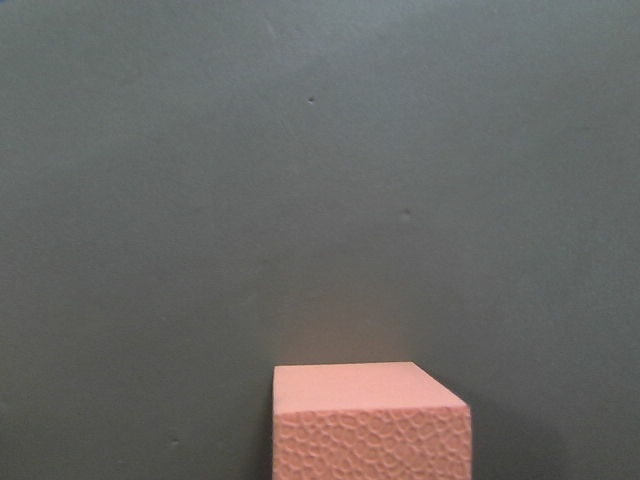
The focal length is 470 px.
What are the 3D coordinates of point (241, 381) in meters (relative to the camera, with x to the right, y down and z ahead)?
(-0.033, 0.058, 0.195)

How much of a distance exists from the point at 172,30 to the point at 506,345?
199mm

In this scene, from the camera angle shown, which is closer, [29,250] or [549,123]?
[29,250]

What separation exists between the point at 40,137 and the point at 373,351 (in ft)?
0.544

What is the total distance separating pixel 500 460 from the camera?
202 millimetres

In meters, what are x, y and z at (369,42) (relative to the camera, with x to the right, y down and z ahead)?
(0.022, -0.089, 0.206)

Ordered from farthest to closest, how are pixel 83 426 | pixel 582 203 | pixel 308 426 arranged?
pixel 582 203 > pixel 83 426 > pixel 308 426

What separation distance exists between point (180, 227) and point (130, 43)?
0.081m

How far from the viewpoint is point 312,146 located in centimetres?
20.2

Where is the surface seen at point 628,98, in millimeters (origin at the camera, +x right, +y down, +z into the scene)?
(143, -67, 215)

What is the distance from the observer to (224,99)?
199mm

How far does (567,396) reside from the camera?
0.206 metres

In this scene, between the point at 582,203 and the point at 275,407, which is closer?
the point at 275,407

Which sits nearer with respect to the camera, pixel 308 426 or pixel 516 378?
pixel 308 426

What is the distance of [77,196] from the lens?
19.3 centimetres

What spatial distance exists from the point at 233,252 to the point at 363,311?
0.061 meters

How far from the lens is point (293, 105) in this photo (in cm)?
20.2

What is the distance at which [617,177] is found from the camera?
21.3cm

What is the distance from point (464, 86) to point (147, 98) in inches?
5.45

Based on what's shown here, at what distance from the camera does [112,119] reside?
19.5cm

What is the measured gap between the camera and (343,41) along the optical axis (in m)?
0.205

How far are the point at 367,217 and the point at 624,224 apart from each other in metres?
0.119

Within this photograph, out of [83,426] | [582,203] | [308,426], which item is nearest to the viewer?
[308,426]
